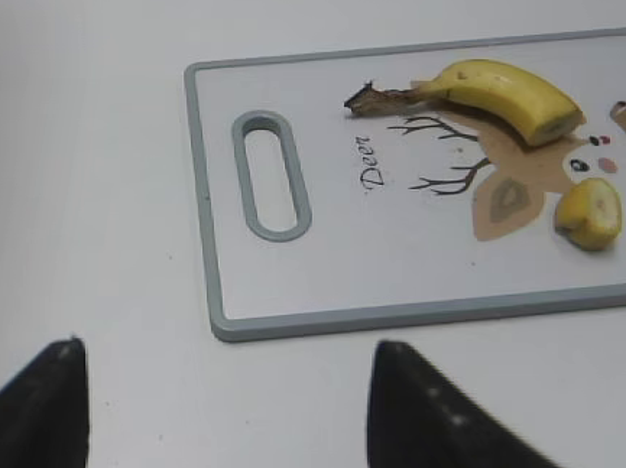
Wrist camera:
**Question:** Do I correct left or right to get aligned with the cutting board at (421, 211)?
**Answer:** right

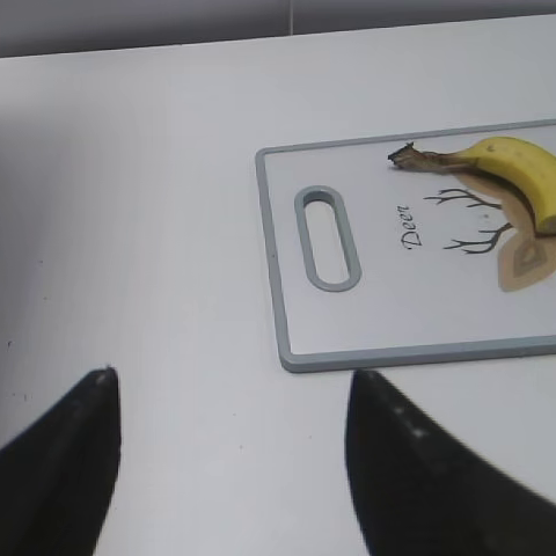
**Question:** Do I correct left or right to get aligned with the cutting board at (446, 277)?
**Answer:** right

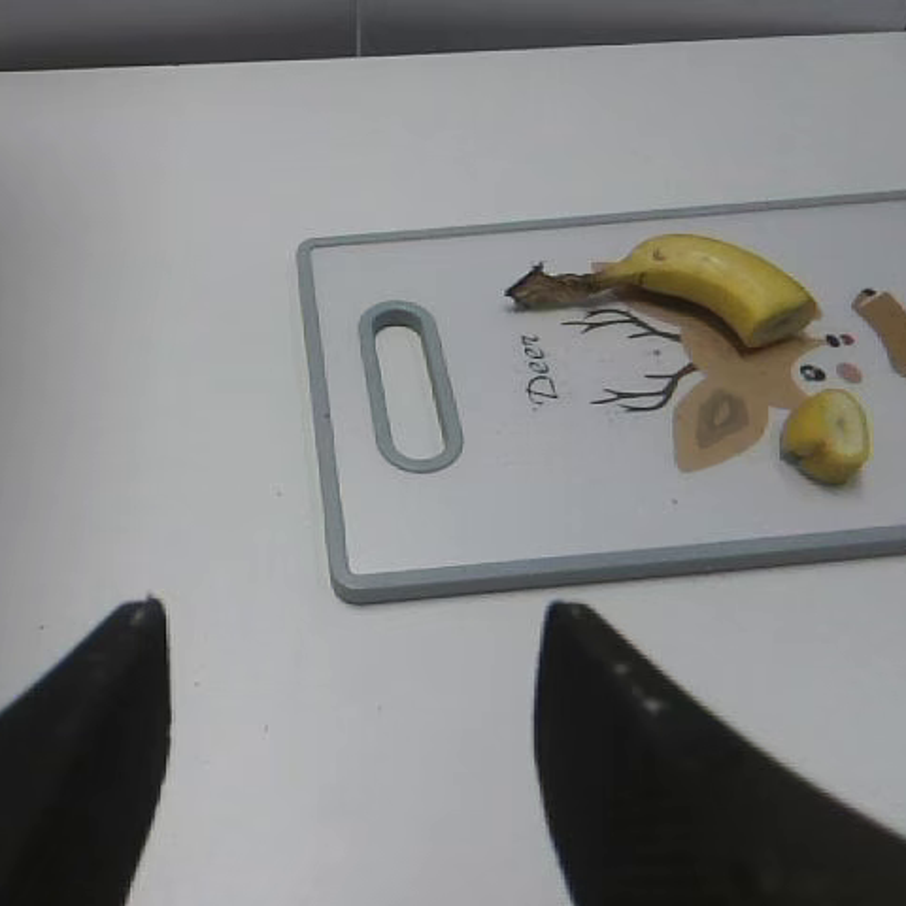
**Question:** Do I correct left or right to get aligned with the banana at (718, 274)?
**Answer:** right

